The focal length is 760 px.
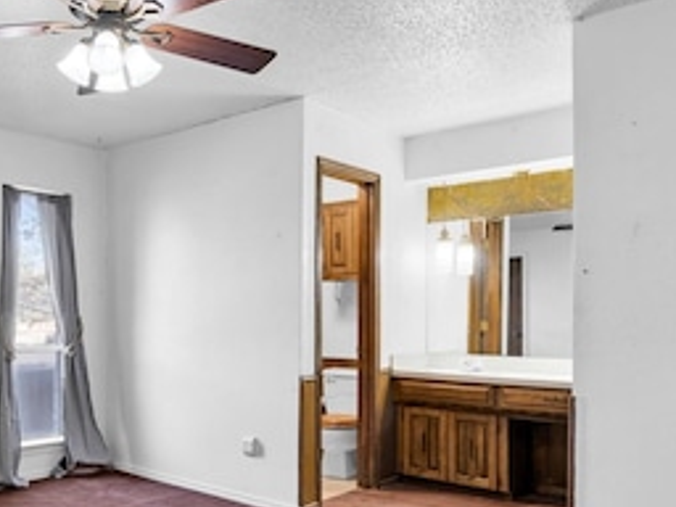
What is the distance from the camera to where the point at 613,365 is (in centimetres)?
339

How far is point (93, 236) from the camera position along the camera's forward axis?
5319mm

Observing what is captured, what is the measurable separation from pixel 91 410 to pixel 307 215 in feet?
6.96

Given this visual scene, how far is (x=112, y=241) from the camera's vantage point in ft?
17.7

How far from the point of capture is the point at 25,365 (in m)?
4.80

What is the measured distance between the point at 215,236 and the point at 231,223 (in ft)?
0.51

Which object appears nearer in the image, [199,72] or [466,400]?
[199,72]

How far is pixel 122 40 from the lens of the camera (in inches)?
98.8

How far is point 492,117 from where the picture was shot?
511 cm

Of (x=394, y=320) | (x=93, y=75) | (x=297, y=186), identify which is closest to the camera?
(x=93, y=75)

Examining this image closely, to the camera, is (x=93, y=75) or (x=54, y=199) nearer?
(x=93, y=75)

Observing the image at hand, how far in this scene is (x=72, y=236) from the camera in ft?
16.8

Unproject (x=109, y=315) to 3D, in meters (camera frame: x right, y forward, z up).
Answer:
(-1.69, 5.35, -0.46)

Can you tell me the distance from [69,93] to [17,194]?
1.08 metres

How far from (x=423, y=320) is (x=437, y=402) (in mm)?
745

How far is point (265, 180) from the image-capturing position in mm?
4594

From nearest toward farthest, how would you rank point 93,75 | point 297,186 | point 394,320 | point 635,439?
1. point 93,75
2. point 635,439
3. point 297,186
4. point 394,320

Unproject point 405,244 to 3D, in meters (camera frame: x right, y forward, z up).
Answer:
(0.42, 5.53, 0.05)

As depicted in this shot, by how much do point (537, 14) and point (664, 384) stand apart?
158 cm

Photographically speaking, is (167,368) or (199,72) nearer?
(199,72)

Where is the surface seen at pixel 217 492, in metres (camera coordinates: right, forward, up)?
(-0.76, 4.62, -1.51)

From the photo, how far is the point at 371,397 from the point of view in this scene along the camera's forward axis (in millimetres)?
5118

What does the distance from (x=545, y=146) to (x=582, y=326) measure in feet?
5.84
